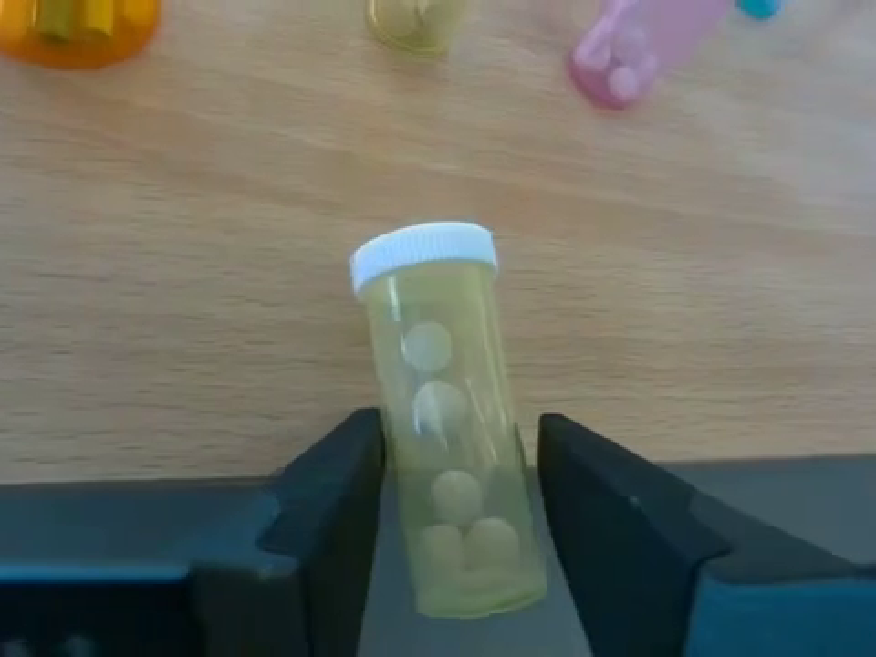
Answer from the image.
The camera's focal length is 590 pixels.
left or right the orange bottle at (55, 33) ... Left.
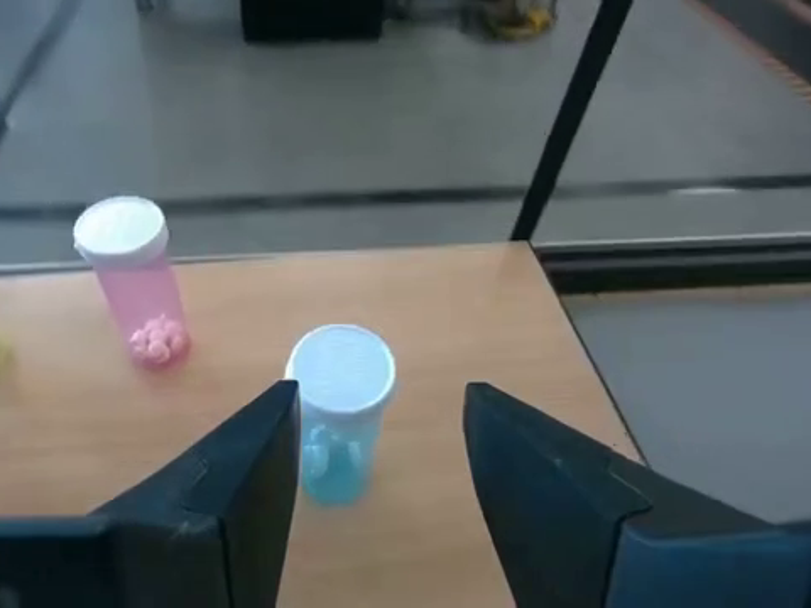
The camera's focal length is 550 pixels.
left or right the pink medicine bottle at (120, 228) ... Left.
